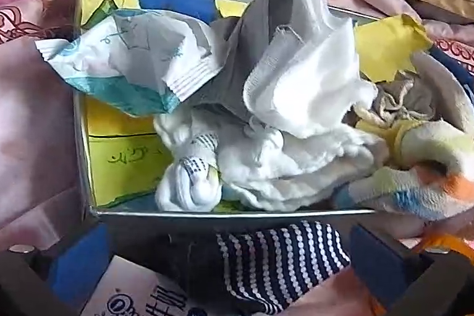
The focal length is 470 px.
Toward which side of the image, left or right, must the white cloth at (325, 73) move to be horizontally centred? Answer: Left
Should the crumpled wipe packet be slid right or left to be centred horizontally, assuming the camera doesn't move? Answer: Right
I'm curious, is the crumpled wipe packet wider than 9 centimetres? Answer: No
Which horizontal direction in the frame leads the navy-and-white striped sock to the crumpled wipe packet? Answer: Left
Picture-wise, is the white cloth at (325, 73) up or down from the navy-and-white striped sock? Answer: Up
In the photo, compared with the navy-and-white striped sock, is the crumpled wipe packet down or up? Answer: Up
